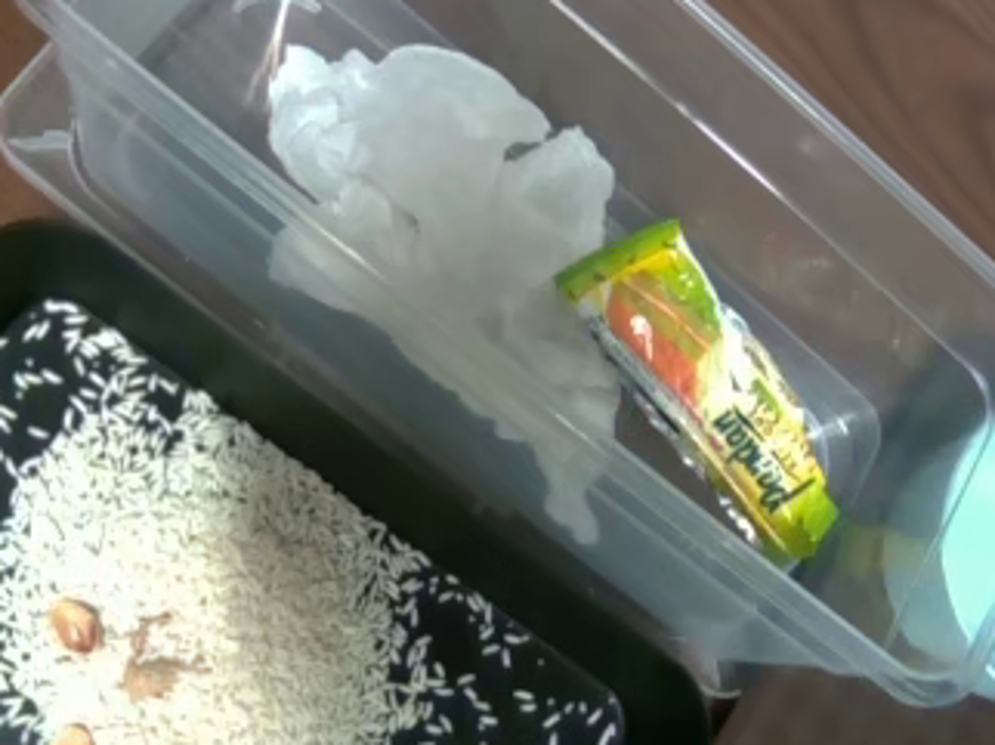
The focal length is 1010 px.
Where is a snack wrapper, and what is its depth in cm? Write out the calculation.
Pixel: (699, 372)
Edges: (613, 248), (818, 546)
Apparent size = sqrt((818 - 613)^2 + (546 - 248)^2) = 362 px
Actual size: about 13.4 cm
Depth = focal length * actual size / apparent size = 1010 * 13.4 / 362 = 37.4 cm
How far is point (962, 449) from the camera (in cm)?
34.7
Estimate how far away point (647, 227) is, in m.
0.378
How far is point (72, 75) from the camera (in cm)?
25.8
